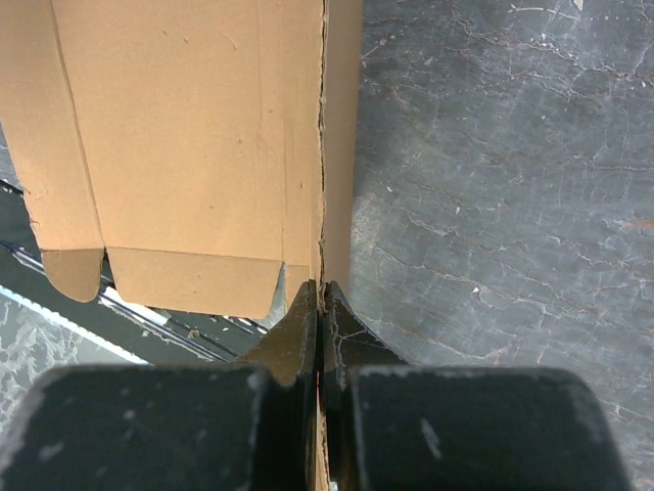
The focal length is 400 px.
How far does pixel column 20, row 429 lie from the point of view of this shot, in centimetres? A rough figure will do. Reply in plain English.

About 3 cm.

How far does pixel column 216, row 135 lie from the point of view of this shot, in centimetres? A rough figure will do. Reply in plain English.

About 34 cm.

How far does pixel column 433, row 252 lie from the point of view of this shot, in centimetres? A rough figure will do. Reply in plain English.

About 35 cm.

